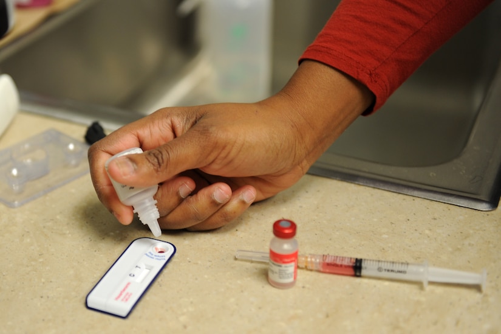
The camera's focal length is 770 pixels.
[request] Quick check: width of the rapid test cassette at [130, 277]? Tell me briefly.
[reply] It measures about 2.3cm.
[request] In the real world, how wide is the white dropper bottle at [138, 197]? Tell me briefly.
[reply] It's about 2.2cm across.
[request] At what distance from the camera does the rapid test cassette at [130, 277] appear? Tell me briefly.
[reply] Maybe 41.6cm.
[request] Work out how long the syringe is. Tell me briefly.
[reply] I make the syringe about 13.5cm.
